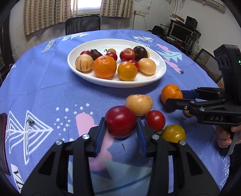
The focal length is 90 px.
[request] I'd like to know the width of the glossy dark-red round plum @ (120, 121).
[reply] 38 mm
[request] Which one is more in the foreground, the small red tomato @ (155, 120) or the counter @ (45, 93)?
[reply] the small red tomato
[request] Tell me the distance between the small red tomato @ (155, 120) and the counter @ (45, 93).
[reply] 210 mm
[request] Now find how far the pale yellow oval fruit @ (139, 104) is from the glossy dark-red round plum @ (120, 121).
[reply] 40 mm
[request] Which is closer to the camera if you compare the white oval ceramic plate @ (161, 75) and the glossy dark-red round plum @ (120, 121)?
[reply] the glossy dark-red round plum
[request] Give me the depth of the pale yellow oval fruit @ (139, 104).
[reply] 124 mm
